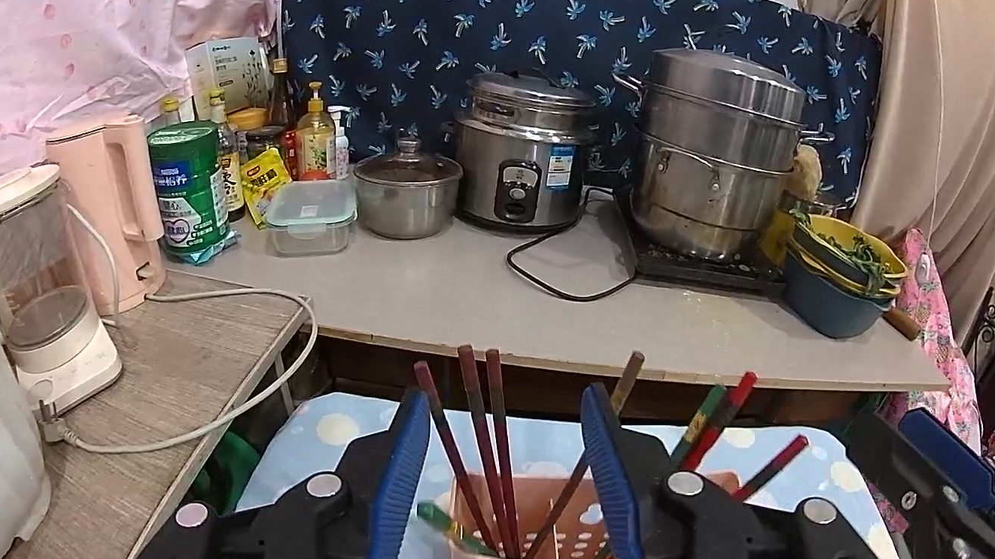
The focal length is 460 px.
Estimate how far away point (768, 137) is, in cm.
59.0
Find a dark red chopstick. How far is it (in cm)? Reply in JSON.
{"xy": [796, 444], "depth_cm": 19.0}
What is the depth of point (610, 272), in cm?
74.5
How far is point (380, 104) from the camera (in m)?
1.042
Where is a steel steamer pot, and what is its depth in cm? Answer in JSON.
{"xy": [721, 128], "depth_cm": 59.9}
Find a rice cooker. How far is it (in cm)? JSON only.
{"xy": [524, 135], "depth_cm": 72.7}
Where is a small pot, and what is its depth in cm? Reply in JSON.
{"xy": [408, 189], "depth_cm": 72.1}
